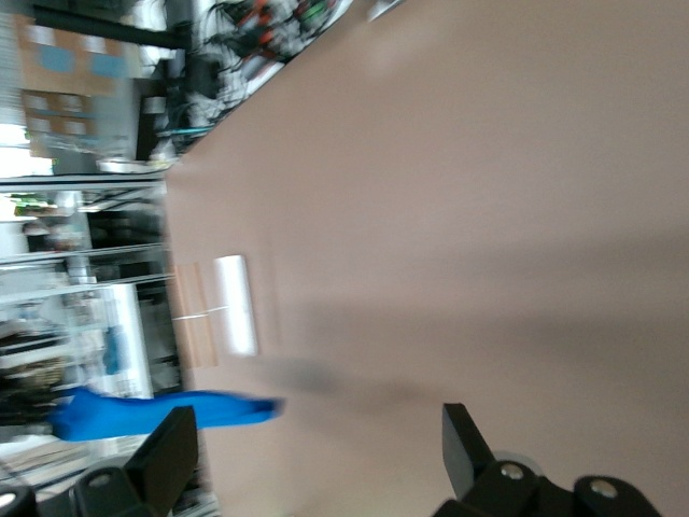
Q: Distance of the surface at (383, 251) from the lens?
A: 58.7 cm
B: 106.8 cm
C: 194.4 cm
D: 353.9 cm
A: A
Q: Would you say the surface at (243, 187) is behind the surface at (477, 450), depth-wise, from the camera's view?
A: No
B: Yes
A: B
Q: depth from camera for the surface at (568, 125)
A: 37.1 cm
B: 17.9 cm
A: A
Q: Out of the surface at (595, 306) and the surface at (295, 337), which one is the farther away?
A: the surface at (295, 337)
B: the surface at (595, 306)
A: A
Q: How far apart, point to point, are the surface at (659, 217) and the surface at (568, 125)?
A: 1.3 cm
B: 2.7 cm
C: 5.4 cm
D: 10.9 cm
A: D
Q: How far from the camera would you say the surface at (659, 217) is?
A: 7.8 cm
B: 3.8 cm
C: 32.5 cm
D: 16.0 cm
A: C
